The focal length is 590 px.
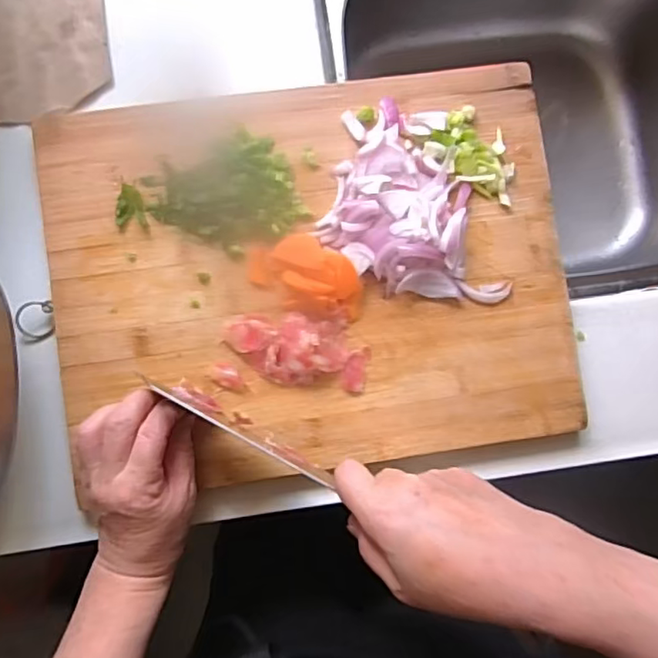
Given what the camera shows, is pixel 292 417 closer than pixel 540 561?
No

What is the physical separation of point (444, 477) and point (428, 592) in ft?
0.203

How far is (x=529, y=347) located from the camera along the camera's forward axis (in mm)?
470

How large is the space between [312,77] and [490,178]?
0.565 ft

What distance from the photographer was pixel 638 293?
500 millimetres

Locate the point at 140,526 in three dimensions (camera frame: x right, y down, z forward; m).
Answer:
(-0.122, 0.127, 0.379)

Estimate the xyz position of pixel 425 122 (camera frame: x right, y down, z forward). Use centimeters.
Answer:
(7.5, -16.1, 46.2)

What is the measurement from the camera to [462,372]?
0.464 m

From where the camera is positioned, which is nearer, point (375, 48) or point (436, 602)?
point (436, 602)

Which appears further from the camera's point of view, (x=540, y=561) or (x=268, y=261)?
(x=268, y=261)

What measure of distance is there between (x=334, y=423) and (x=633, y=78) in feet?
1.970

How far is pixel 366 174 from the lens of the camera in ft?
1.472

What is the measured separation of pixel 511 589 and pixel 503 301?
0.239 m

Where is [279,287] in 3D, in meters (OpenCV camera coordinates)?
(-0.039, -0.033, 0.464)

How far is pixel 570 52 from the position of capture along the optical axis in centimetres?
69.5

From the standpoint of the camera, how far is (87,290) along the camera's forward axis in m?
0.439

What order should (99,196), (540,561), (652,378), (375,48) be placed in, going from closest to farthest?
(540,561), (99,196), (652,378), (375,48)

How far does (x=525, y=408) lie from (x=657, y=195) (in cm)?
40.9

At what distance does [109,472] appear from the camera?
0.376 meters

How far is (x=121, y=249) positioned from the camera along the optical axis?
0.445m

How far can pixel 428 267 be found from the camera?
457 millimetres

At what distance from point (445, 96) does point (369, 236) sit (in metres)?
0.138

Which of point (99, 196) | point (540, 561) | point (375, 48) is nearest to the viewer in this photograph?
point (540, 561)
